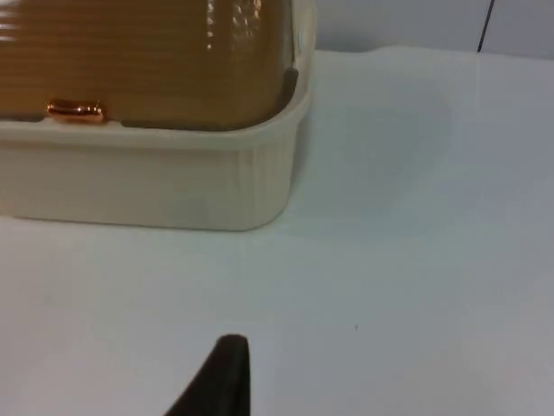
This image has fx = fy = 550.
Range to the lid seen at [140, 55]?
Approx. 16.1 in.
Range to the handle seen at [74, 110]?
Approx. 16.4 in.
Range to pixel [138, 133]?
Approx. 16.5 in.
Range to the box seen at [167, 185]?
Approx. 18.4 in.
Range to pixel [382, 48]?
Approx. 29.4 in.
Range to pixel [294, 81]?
Approx. 18.0 in.
